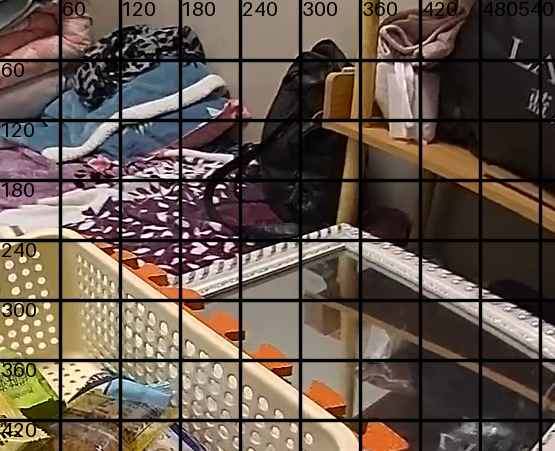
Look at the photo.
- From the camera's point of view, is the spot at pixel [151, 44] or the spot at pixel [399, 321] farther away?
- the spot at pixel [151, 44]
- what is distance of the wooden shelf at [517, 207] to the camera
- 1.7 ft
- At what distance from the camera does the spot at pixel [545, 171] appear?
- 1.7 ft
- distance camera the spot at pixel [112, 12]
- 5.2 ft
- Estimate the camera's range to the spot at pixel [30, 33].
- 4.2 ft
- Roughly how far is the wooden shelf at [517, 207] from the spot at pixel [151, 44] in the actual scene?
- 3.4 ft
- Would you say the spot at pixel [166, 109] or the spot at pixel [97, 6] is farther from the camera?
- the spot at pixel [97, 6]
